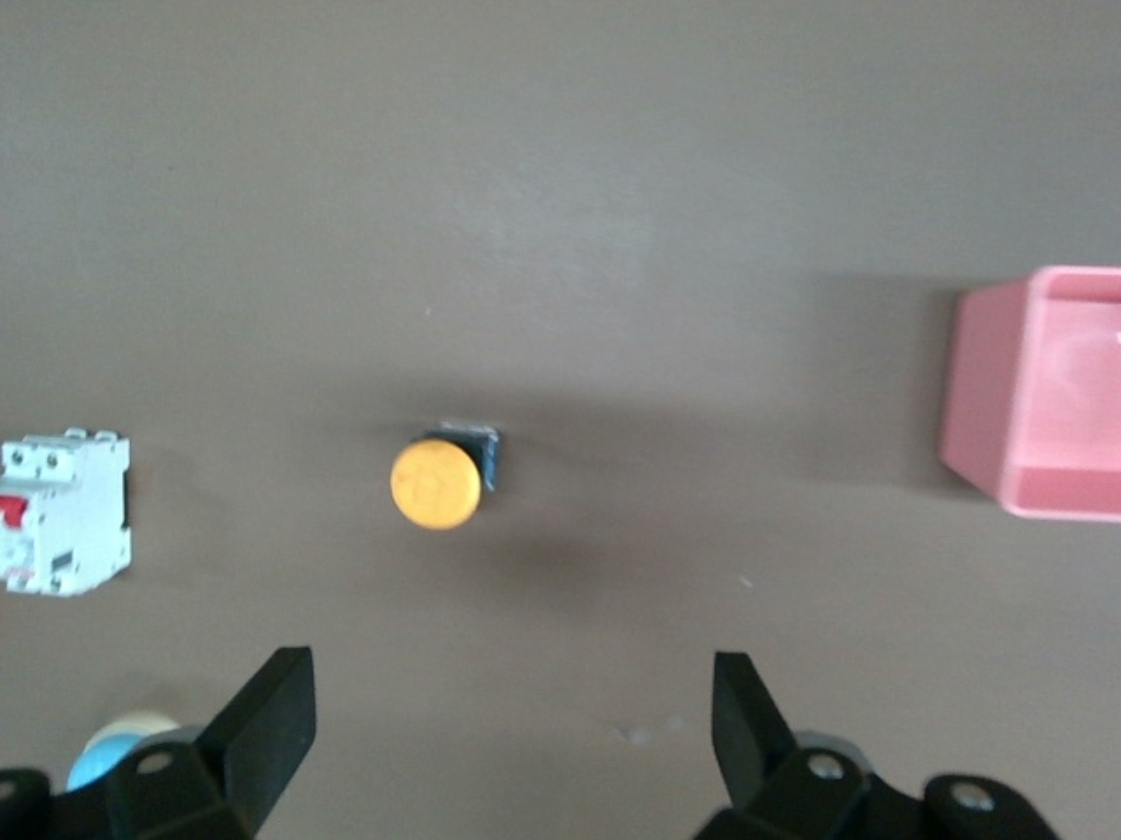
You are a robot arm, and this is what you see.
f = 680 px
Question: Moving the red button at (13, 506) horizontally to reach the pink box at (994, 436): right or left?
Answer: right

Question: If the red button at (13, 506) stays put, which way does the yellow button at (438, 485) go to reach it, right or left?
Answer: left

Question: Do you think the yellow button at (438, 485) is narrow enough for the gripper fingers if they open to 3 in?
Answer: yes

